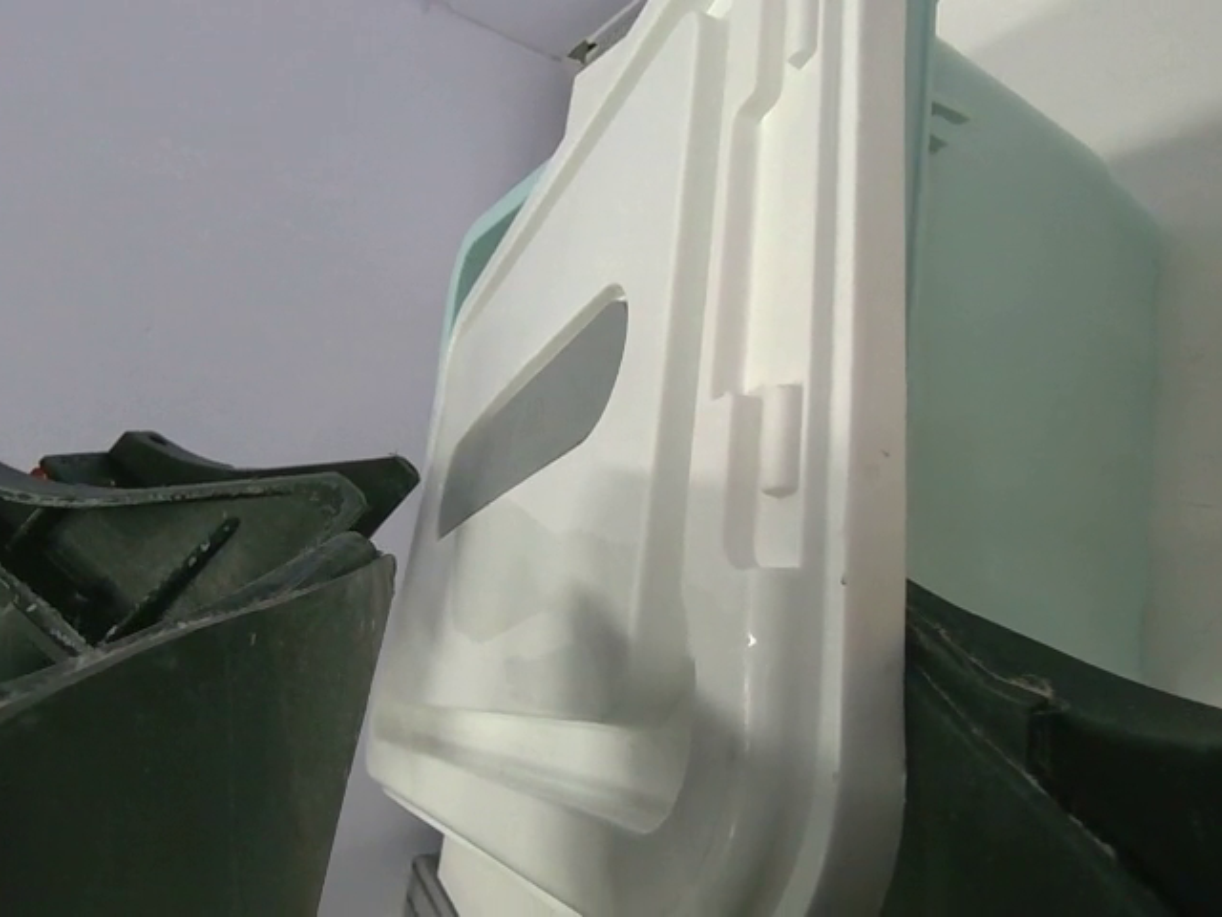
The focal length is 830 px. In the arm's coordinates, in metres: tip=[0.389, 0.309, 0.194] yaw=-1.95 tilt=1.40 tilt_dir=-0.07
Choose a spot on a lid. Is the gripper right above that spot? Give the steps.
Lid: pixel (632, 734)
Going straight down, the gripper lands at: (1063, 617)
Gap right in the image ≈ 0.009 m (measured parallel to the ground, though from here the point appears left of the landing spot)
Gap up in the image ≈ -0.031 m
Image right, in the arm's axes = (cos(yaw), sin(yaw)) = (cos(-1.95), sin(-1.95)) = (-0.370, -0.929)
Image up, in the arm's axes = (-sin(yaw), cos(yaw)) = (0.929, -0.370)
Move = gap right × image right + gap up × image up = 0.009 × (-0.370, -0.929) + (-0.031) × (0.929, -0.370) = (-0.032, 0.003) m
New position = tip + move = (0.389, 0.309) + (-0.032, 0.003) = (0.357, 0.312) m
Length of the move = √((-0.032)² + 0.003²) = 0.032 m
Lined up (within 0.02 m)? 0.032 ≥ 0.02, so no
